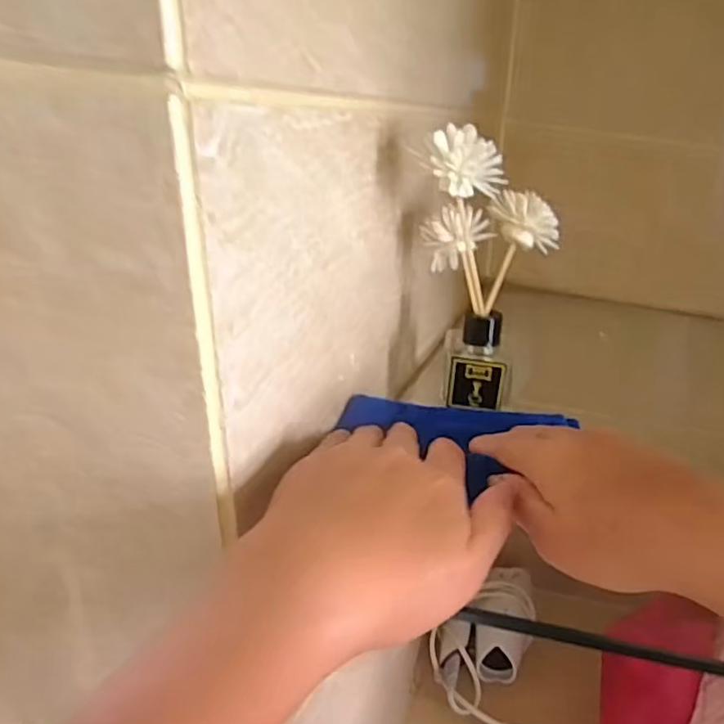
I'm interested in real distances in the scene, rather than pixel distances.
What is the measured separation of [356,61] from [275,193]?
8.9 centimetres

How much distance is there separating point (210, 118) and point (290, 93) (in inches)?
2.03

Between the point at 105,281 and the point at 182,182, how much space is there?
43 millimetres

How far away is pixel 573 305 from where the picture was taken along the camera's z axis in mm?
742

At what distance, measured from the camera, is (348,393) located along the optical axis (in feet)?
1.135

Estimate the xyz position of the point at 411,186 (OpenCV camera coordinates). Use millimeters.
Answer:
(34, -99, 396)

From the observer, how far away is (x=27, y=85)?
0.212m

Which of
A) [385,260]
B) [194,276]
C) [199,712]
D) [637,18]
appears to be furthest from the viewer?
[637,18]

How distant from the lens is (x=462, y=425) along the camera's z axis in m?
0.346

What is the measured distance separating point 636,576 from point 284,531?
0.398 feet

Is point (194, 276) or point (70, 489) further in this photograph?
point (70, 489)

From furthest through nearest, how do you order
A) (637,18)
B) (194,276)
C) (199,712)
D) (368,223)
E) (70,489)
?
1. (637,18)
2. (368,223)
3. (70,489)
4. (194,276)
5. (199,712)

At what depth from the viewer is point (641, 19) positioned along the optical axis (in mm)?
663

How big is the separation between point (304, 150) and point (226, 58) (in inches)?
2.29

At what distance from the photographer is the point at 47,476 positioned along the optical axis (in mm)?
270

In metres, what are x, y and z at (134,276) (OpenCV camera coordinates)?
(-0.067, -0.023, 0.220)

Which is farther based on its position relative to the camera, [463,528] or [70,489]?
[70,489]

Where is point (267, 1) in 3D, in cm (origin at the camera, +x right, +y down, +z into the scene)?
(-2.5, -10.8, 22.8)

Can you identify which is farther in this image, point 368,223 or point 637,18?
point 637,18

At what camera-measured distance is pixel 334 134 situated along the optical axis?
28.9 cm

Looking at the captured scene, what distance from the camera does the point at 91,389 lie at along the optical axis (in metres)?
0.243

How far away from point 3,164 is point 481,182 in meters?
0.194

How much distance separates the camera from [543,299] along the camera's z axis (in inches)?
29.61
